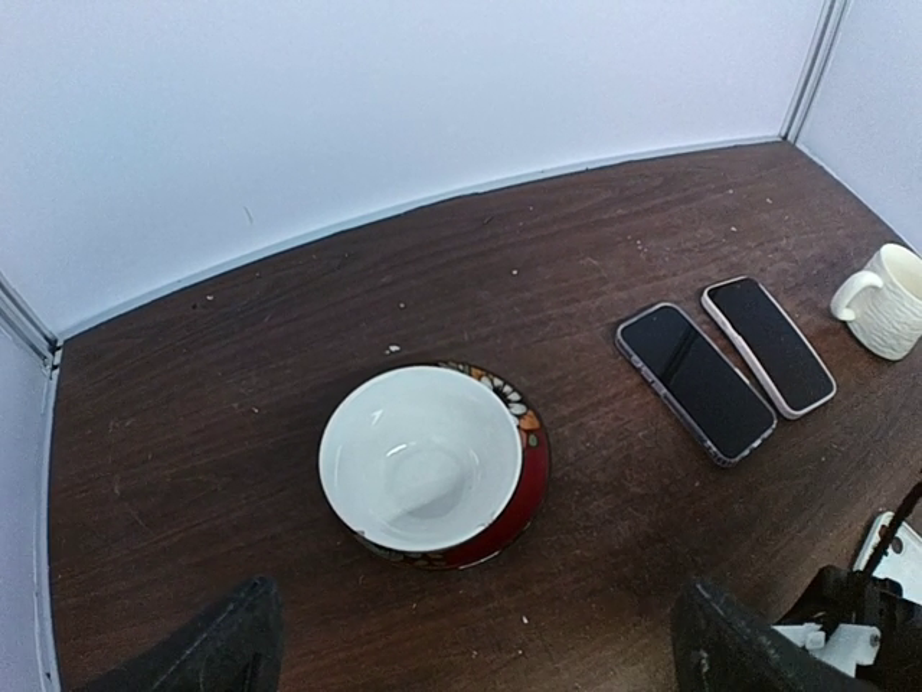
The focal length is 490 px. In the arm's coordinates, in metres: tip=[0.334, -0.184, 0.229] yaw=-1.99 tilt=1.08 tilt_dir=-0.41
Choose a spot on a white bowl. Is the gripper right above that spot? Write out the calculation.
White bowl: at (421, 447)
Where the gripper would land: (483, 657)
Offset right in the image ≈ -0.042 m
Offset up in the image ≈ 0.133 m
Image right, in the arm's axes = (cos(yaw), sin(yaw)) = (cos(-1.99), sin(-1.99)) = (-0.407, -0.913)
Image up, in the arm's axes = (-sin(yaw), cos(yaw)) = (0.913, -0.407)
Move = offset right × image right + offset up × image up = -0.042 × (-0.407, -0.913) + 0.133 × (0.913, -0.407) = (0.139, -0.016) m
New position = tip + move = (0.334, -0.184) + (0.139, -0.016) = (0.473, -0.200) m
Distance to move = √(0.139² + (-0.016)²) = 0.140 m
Lined up (within 0.02 m)? 0.140 ≥ 0.02, so no
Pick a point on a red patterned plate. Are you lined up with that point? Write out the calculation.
Red patterned plate: at (539, 469)
Where the gripper would land: (483, 657)
Offset right in the image ≈ 0.037 m
Offset up in the image ≈ 0.123 m
Image right, in the arm's axes = (cos(yaw), sin(yaw)) = (cos(-1.99), sin(-1.99)) = (-0.407, -0.913)
Image up, in the arm's axes = (-sin(yaw), cos(yaw)) = (0.913, -0.407)
Move = offset right × image right + offset up × image up = 0.037 × (-0.407, -0.913) + 0.123 × (0.913, -0.407) = (0.097, -0.084) m
New position = tip + move = (0.334, -0.184) + (0.097, -0.084) = (0.431, -0.268) m
Distance to move = √(0.097² + (-0.084)²) = 0.128 m
Lined up (within 0.02 m)? 0.128 ≥ 0.02, so no
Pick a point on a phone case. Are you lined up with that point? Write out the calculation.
Phone case: at (628, 353)
Where the gripper would land: (483, 657)
Offset right in the image ≈ 0.121 m
Offset up in the image ≈ 0.231 m
Image right, in the arm's axes = (cos(yaw), sin(yaw)) = (cos(-1.99), sin(-1.99)) = (-0.407, -0.913)
Image up, in the arm's axes = (-sin(yaw), cos(yaw)) = (0.913, -0.407)
Move = offset right × image right + offset up × image up = 0.121 × (-0.407, -0.913) + 0.231 × (0.913, -0.407) = (0.162, -0.204) m
New position = tip + move = (0.334, -0.184) + (0.162, -0.204) = (0.496, -0.388) m
Distance to move = √(0.162² + (-0.204)²) = 0.260 m
Lined up (within 0.02 m)? 0.260 ≥ 0.02, so no
